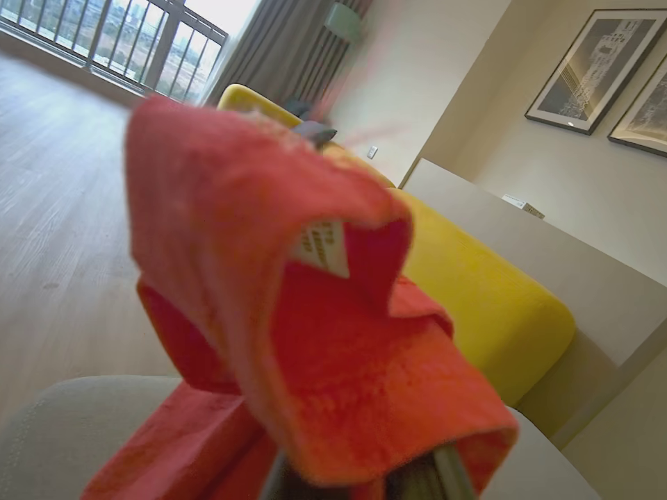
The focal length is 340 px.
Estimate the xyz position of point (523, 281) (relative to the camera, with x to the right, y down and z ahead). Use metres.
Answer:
(0.589, 0.099, 1.016)

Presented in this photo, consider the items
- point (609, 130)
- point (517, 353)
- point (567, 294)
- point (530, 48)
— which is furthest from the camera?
point (530, 48)

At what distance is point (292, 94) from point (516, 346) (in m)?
3.170

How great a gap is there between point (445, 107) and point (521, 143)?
0.512 m

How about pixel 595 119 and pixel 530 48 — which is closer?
pixel 595 119

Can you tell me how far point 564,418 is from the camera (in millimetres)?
1048

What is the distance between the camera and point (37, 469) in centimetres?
33.3

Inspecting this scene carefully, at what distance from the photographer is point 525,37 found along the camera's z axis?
1924mm

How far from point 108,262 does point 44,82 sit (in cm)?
219.6

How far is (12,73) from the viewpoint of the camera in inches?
91.64

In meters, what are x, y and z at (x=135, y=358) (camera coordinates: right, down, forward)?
(-0.509, 0.282, 0.933)

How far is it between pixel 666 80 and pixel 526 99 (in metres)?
0.671

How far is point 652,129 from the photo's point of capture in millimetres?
1228

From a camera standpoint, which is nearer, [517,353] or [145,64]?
[517,353]

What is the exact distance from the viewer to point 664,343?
95.5 cm

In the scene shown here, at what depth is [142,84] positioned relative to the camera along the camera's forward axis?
3237mm

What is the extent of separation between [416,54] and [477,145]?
1000mm

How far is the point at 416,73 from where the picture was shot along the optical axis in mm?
2433

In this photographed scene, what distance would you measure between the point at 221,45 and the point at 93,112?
1347 mm

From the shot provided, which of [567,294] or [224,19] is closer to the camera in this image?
[567,294]

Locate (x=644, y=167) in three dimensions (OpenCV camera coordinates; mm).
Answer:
(1224, -326, 1223)

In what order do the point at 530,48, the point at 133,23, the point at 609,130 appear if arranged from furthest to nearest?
the point at 133,23 > the point at 530,48 > the point at 609,130

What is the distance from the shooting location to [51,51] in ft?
9.242
